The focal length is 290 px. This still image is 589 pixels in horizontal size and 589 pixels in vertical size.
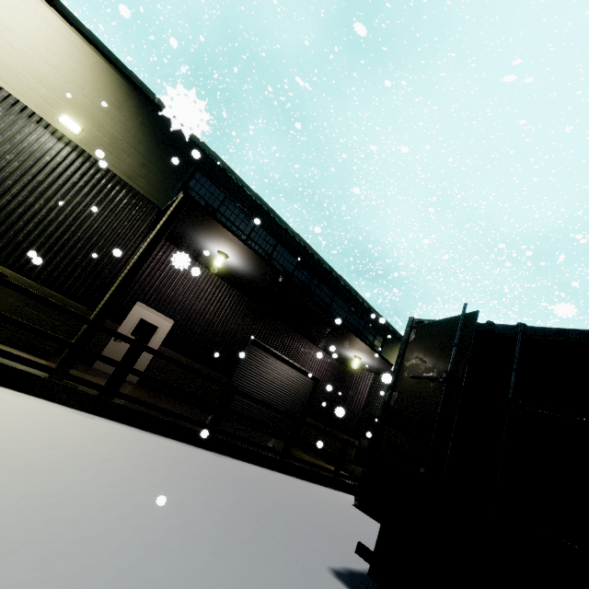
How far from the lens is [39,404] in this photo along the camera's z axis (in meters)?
4.62

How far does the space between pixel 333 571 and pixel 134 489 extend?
264 cm

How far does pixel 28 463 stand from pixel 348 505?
7.60m

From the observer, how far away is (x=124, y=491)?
3.23m

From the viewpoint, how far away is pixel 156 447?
523 cm

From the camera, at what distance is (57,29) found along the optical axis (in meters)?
7.44

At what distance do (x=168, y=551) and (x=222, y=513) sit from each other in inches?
55.9

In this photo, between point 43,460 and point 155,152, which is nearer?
point 43,460

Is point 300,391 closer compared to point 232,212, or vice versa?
point 232,212

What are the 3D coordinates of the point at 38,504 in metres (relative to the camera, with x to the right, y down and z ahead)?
(-2.09, 1.72, 2.40)

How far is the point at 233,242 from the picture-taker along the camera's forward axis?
863 centimetres

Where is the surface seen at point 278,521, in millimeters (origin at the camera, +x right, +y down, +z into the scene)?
(-244, 3442, 4469)

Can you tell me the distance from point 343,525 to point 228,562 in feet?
13.1

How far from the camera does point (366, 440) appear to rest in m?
15.2

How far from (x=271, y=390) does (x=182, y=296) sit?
20.3 ft

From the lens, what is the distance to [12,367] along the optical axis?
5.37 m

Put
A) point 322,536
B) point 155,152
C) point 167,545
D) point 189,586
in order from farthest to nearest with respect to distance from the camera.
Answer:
point 155,152 → point 322,536 → point 167,545 → point 189,586

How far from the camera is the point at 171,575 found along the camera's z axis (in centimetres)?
232

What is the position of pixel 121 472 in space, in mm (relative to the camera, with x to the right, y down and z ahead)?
(-2134, 2191, 3623)

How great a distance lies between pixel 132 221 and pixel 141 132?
2.64 meters

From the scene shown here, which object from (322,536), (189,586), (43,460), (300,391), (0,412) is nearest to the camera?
(189,586)

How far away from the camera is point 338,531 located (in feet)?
17.6

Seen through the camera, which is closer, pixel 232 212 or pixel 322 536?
pixel 322 536
